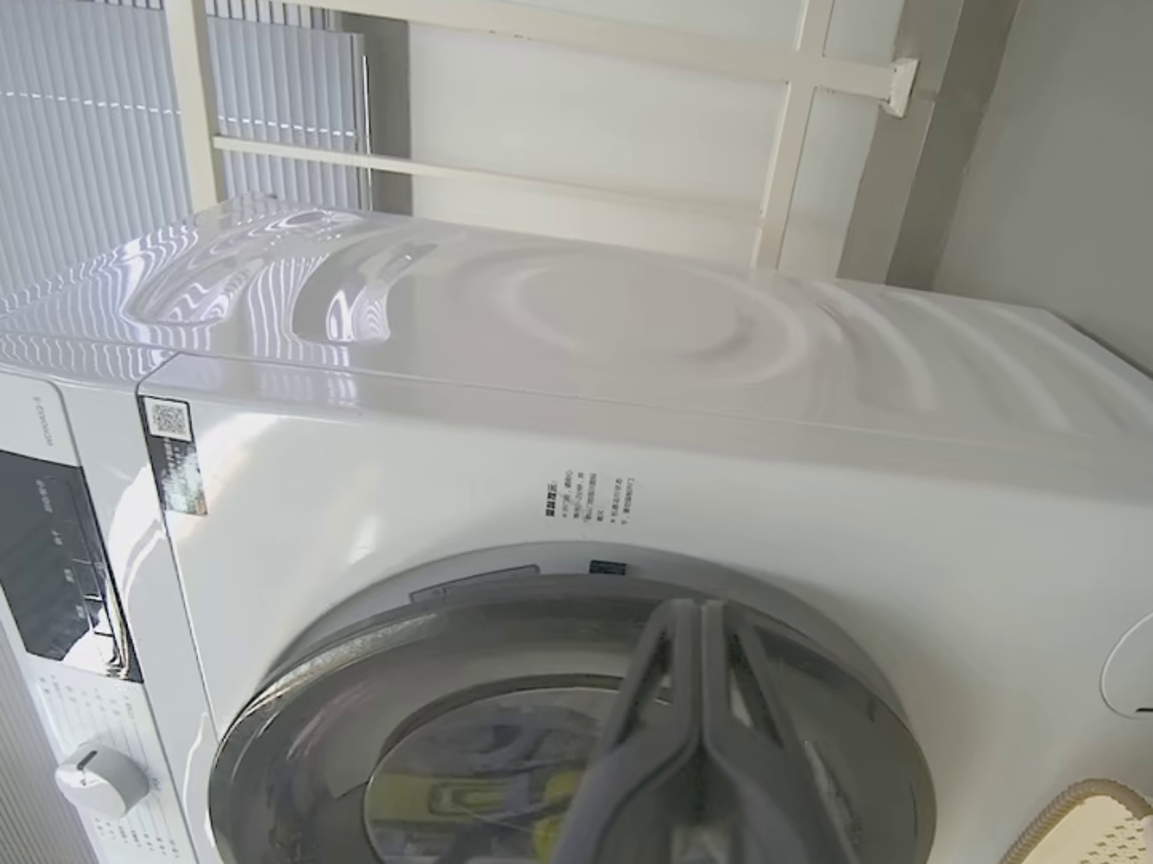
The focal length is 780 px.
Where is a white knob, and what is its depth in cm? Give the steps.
Location: (104, 780)
Endpoints: (75, 752), (132, 809)
Size in the image = √((132 − 75)² + (809 − 752)²) = 81 px
Actual size ≈ 5.1 cm
Distance = focal length × actual size ÷ size in the image = 780 × 5.1 ÷ 81 = 49.1 cm
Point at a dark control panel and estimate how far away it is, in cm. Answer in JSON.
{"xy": [37, 556], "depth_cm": 41.0}
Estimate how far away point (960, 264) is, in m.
0.96
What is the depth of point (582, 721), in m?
0.46
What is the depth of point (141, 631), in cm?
42.9
